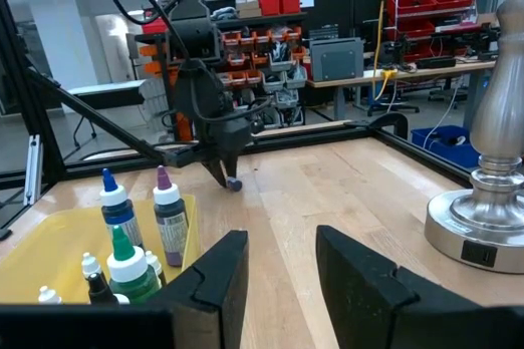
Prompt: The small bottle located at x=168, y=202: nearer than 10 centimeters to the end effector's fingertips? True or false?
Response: false

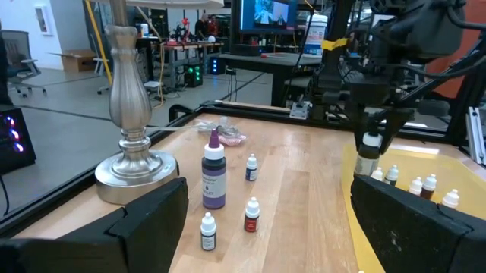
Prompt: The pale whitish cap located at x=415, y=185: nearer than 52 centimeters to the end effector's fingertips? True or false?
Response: true

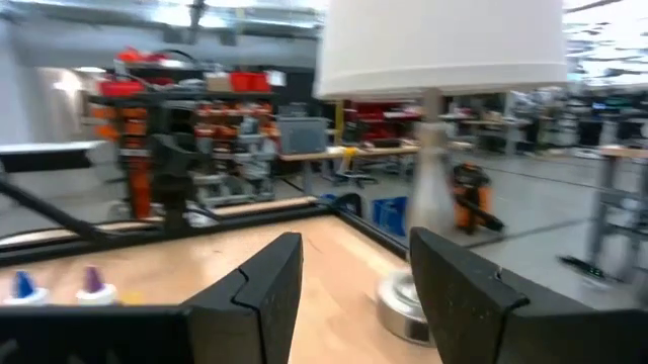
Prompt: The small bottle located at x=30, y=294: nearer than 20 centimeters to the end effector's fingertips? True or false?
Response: false

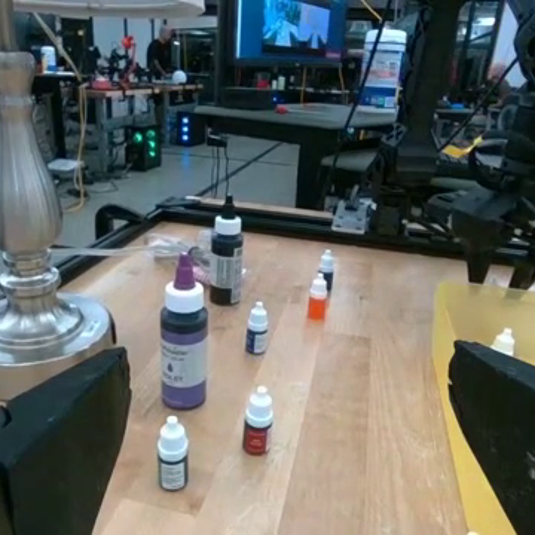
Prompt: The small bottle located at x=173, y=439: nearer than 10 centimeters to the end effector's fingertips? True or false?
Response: false

